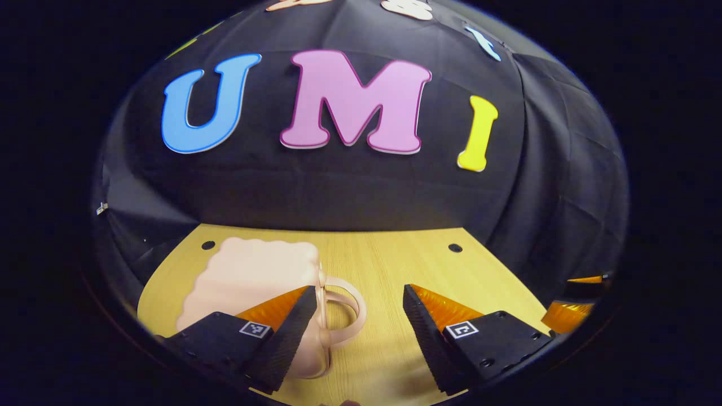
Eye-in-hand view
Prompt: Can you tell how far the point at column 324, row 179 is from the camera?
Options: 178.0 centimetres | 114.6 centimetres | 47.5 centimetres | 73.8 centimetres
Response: 47.5 centimetres

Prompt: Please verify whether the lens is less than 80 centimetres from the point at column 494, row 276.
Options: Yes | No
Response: Yes

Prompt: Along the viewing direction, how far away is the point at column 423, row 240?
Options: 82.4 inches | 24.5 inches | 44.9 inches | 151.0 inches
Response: 24.5 inches

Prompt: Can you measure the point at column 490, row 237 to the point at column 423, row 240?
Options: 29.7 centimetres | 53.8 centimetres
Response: 53.8 centimetres

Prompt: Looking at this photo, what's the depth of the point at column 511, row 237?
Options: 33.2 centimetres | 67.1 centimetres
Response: 67.1 centimetres

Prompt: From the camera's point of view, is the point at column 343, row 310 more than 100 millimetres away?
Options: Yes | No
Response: Yes

